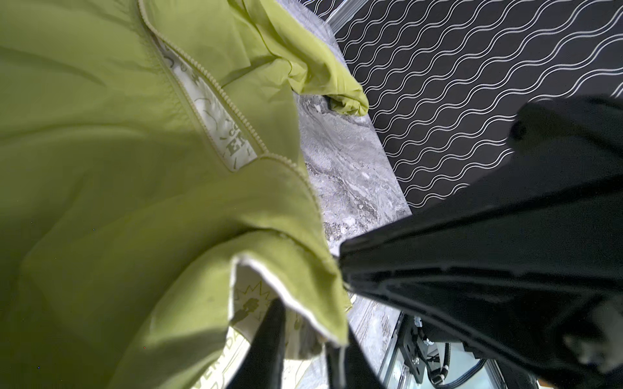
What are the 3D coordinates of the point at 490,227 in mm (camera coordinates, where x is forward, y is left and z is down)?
(59, -50, 11)

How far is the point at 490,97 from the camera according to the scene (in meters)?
0.537

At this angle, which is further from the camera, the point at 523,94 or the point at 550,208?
the point at 523,94

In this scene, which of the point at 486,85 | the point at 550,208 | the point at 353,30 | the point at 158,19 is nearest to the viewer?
the point at 550,208

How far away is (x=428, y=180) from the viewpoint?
647mm

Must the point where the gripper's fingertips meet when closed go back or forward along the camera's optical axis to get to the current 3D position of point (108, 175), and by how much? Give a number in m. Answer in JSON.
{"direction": "forward", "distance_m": 0.045}

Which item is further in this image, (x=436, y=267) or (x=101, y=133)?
(x=101, y=133)

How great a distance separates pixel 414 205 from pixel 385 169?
0.542ft

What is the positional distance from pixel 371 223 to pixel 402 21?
0.570 meters

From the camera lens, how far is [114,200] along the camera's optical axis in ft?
0.445

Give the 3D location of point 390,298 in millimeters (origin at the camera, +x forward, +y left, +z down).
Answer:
(82, -31, 41)

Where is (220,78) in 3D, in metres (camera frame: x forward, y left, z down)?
(0.246, 0.098, -0.110)

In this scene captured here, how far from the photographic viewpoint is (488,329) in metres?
0.074

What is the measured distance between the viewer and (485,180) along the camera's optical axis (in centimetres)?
6.9

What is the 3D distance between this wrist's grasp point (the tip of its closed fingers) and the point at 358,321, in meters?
0.255

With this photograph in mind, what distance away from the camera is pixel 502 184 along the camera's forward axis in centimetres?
6.5

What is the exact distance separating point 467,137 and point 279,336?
2.250 ft

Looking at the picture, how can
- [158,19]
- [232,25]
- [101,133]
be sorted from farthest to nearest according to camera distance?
1. [232,25]
2. [158,19]
3. [101,133]

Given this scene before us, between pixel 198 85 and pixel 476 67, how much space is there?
65.7 centimetres

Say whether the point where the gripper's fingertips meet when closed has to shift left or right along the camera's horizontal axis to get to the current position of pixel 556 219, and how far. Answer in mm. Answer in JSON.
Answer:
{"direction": "right", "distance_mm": 62}

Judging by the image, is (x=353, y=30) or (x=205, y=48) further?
(x=353, y=30)

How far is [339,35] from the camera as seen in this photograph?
0.759m

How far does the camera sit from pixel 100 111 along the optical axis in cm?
15.3

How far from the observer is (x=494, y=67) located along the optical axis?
52.7cm

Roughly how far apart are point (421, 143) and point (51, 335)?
73.2 cm

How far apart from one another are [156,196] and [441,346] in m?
0.503

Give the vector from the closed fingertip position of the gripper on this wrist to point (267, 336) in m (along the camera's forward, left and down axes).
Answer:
(-0.030, 0.011, -0.008)
